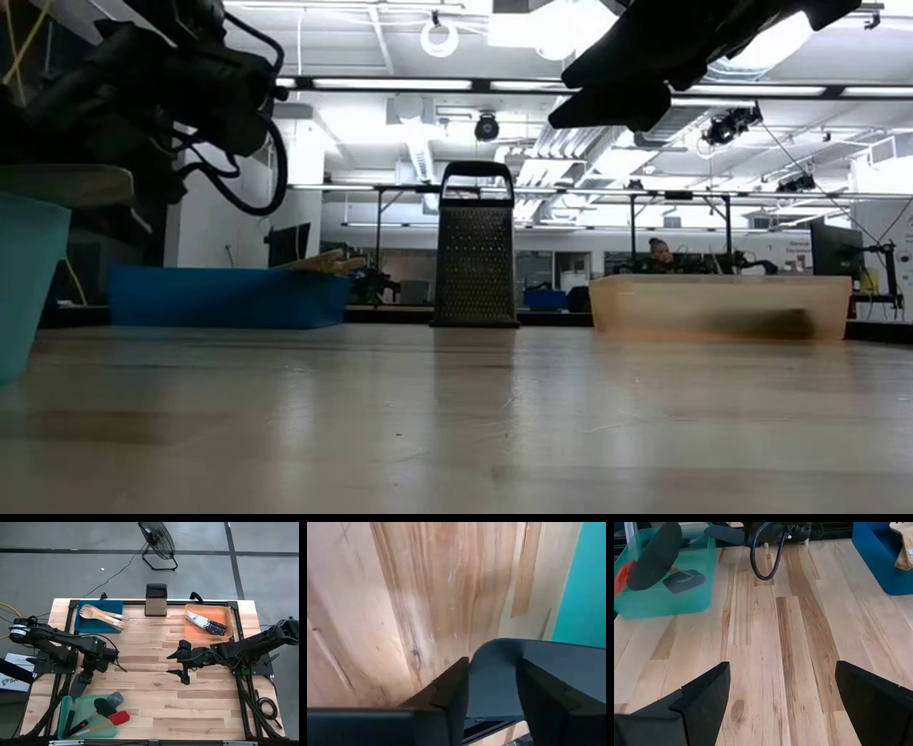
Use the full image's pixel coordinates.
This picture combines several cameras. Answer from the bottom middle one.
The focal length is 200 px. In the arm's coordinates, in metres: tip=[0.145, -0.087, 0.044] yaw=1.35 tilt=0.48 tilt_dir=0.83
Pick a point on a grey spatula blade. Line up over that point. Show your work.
Grey spatula blade: at (555, 668)
Going straight down, the gripper lands at: (493, 670)
Gap right in the image ≈ 0.029 m
Gap up in the image ≈ 0.001 m
Image right, in the arm's axes = (cos(yaw), sin(yaw)) = (cos(1.35), sin(1.35)) = (0.219, 0.976)
Image up, in the arm's axes = (-sin(yaw), cos(yaw)) = (-0.976, 0.219)
Move = gap right · image right + gap up · image up = 0.029 · (0.219, 0.976) + 0.001 · (-0.976, 0.219) = (0.005, 0.029) m
Target = tip + move = (0.145, -0.087) + (0.005, 0.029) = (0.150, -0.058) m
Distance to move = √(0.005² + 0.029²) = 0.029 m
Already lined up (within 0.02 m)? 0.029 ≥ 0.02, so no
